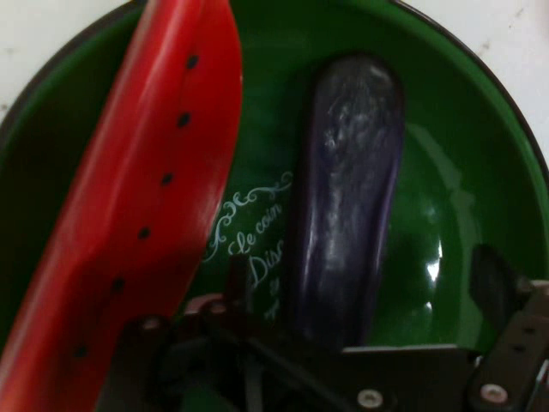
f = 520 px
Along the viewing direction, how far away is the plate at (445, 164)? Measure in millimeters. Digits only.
211
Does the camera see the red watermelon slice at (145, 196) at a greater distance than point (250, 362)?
yep
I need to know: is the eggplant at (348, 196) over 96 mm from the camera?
yep
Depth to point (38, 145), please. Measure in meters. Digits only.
0.185
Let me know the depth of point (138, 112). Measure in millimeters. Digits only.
133
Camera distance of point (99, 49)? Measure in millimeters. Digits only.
183
